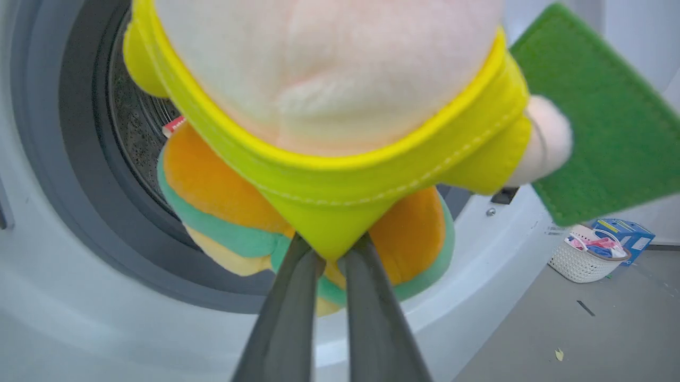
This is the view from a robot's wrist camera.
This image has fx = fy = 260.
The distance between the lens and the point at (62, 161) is 16.1 cm.
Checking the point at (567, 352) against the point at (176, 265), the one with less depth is the point at (176, 265).
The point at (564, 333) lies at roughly 74.0 cm from the camera.
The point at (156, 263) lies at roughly 21.7 cm from the camera.
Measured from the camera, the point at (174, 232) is 26.6 cm away.
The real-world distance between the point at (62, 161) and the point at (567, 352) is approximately 109.1 cm.
